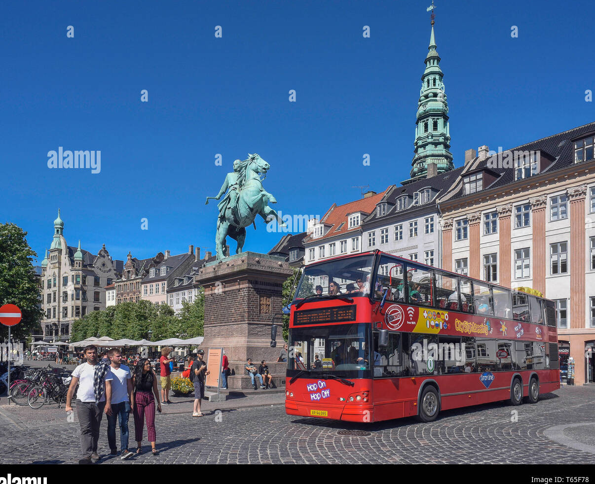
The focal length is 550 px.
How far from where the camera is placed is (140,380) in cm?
958

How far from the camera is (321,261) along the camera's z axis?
1479 cm

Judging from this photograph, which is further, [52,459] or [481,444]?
[481,444]

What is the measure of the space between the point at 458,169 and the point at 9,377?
4422 cm

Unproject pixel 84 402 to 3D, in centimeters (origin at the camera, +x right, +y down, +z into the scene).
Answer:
(-332, 250, 850)

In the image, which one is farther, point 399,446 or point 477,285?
point 477,285

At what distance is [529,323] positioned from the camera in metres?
20.4

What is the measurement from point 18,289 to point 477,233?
111ft

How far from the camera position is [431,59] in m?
76.4

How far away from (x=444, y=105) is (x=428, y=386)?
63.7 m

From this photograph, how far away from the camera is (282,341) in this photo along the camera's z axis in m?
22.5

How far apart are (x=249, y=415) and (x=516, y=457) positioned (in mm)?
8006

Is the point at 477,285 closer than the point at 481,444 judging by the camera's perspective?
No

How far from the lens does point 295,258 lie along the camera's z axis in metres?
69.3

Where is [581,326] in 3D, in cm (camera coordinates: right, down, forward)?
(1851, 549, 3591)

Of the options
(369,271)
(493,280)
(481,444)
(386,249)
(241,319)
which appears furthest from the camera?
(386,249)

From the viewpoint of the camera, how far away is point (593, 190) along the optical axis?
119 feet

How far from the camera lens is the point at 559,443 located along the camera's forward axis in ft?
35.9

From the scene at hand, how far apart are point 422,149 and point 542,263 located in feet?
112

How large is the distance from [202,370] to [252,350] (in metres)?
6.13

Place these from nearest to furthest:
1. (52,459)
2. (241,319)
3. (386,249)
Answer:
(52,459)
(241,319)
(386,249)

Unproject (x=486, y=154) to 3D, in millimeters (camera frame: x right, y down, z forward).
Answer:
(17091, -7953, 49843)

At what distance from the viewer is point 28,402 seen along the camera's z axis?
57.9 feet
